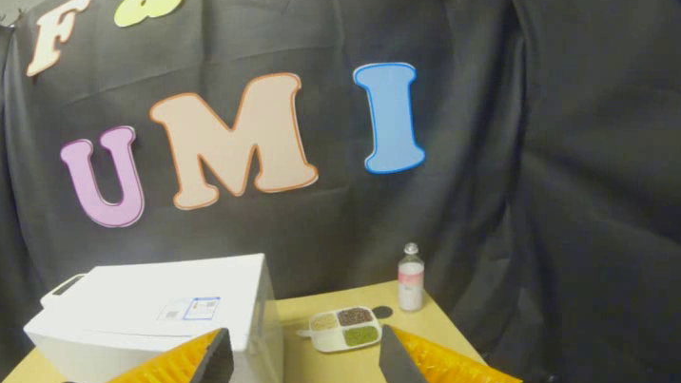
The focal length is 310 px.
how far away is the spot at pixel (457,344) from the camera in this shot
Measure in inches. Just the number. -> 21.1
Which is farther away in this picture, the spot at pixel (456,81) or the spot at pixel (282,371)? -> spot at pixel (456,81)
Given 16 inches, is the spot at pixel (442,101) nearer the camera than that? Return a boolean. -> false
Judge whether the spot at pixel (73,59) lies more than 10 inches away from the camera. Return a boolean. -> true
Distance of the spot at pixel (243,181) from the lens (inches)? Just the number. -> 27.6
